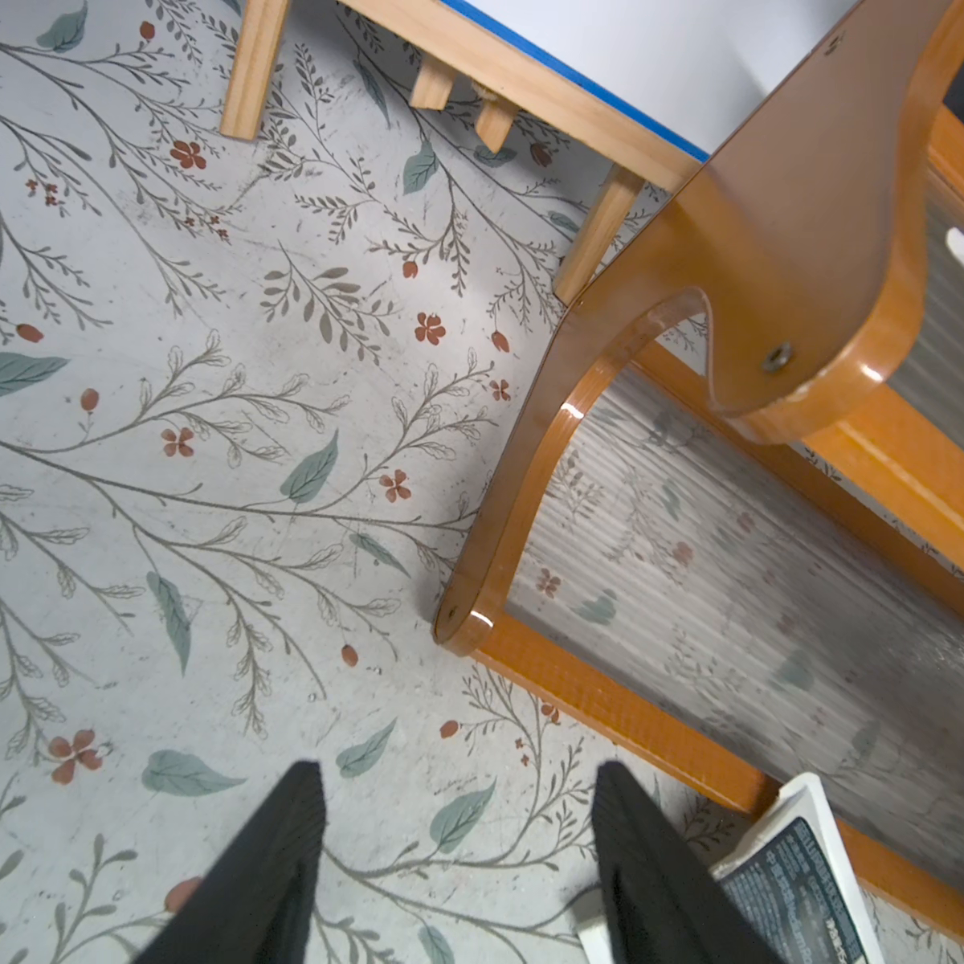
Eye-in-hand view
Q1. Looking at this frame, how far are the fingertips from the grey-blue pouch at column 785, row 892, in inches?
A1. About 8.1 inches.

